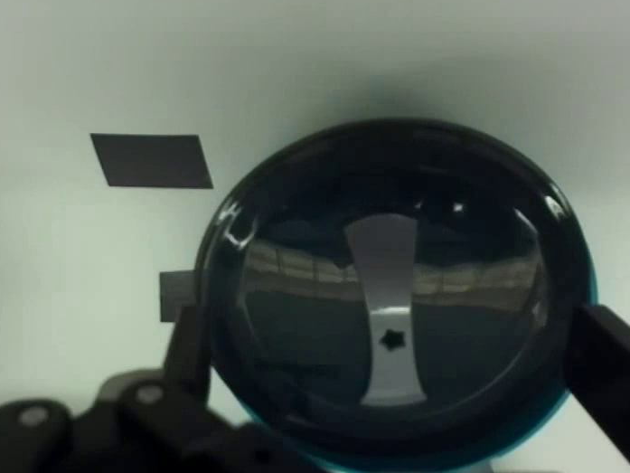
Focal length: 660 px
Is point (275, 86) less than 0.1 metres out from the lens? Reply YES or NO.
NO.
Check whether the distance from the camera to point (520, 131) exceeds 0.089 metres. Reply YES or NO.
YES.
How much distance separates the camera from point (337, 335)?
~0.193 metres.
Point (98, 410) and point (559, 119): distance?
~0.158 metres.
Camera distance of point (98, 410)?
~0.116 metres.
